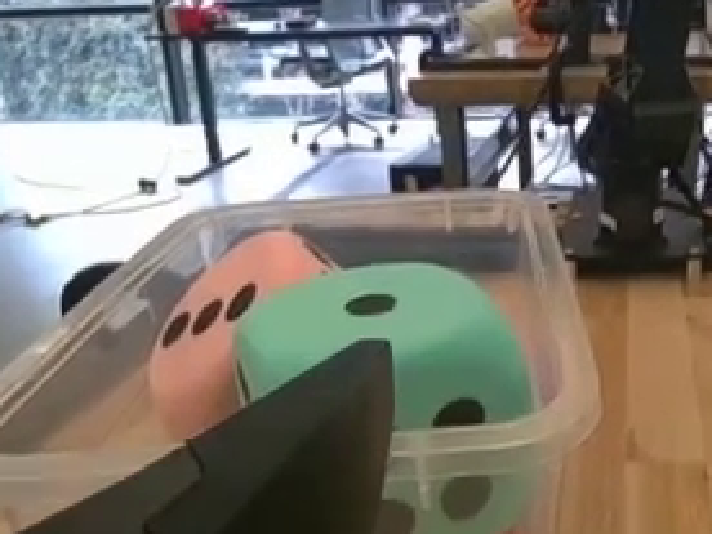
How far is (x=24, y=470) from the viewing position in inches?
9.49

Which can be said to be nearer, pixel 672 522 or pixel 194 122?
pixel 672 522

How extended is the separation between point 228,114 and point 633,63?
13.850ft

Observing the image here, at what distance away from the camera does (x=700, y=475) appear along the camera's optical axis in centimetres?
42.6

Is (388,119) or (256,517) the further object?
(388,119)

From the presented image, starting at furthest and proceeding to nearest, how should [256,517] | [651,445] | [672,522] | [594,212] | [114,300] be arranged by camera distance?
[594,212]
[651,445]
[672,522]
[114,300]
[256,517]

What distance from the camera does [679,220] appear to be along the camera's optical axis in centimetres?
72.4

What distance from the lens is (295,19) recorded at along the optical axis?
4.435m

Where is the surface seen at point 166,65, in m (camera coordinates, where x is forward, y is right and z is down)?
(4.762, -0.982, -1.088)

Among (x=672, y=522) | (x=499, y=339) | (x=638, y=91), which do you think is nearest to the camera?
(x=499, y=339)

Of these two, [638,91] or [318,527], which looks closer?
[318,527]

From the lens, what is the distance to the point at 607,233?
72.4cm

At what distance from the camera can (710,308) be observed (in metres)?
0.618

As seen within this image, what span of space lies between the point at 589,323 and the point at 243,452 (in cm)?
57.7

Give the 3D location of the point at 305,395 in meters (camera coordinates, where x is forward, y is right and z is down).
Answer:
(0.090, -0.005, 0.013)

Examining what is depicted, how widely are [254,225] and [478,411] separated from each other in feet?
0.794

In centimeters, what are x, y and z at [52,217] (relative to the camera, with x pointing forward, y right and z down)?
(432.5, -138.4, -23.9)

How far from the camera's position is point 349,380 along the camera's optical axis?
93mm

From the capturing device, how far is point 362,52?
4.320 metres

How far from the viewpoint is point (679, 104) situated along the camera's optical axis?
24.96 inches

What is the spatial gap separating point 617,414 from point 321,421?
0.453 metres

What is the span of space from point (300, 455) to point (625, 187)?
663mm

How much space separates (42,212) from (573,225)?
397.4cm
